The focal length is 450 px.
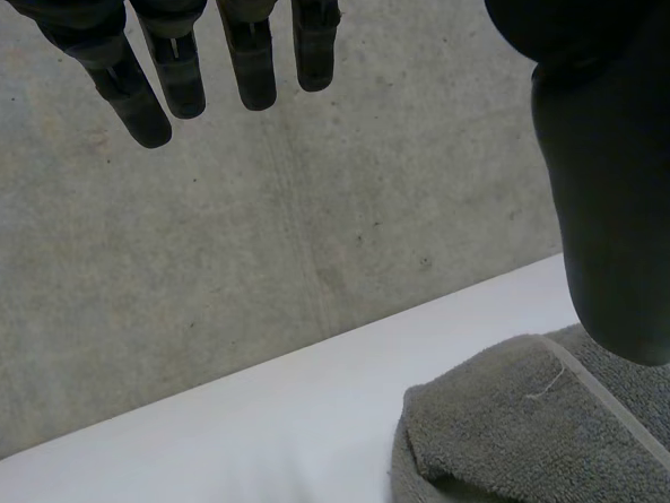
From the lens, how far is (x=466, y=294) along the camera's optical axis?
816 mm

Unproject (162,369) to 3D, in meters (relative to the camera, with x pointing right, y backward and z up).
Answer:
(-0.275, -0.696, -0.187)

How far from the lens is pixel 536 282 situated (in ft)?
2.636

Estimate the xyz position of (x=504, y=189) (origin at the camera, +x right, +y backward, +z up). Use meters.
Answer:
(0.323, -0.850, 0.118)

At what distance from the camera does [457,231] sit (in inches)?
32.63

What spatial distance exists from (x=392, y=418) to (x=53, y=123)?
603 millimetres

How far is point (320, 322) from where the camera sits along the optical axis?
0.767m

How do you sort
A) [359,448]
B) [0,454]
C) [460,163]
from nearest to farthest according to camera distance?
[359,448], [0,454], [460,163]

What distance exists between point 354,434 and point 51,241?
19.83 inches

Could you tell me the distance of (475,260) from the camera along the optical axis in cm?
84.8

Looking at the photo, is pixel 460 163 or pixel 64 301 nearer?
pixel 64 301

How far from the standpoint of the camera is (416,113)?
780 mm

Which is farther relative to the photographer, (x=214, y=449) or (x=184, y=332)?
(x=184, y=332)

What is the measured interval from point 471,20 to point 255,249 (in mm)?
554

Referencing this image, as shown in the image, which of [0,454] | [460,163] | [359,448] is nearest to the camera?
[359,448]

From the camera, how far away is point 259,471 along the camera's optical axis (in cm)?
46.4

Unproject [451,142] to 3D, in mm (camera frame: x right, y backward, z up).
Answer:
(210, -806, 196)

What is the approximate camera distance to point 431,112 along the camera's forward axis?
0.788 m

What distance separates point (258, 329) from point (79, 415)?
0.982ft

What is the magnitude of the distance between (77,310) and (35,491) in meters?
0.241

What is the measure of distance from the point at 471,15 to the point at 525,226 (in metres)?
0.402

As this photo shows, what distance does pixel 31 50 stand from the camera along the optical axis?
0.599 m

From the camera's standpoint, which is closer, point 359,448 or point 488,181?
point 359,448
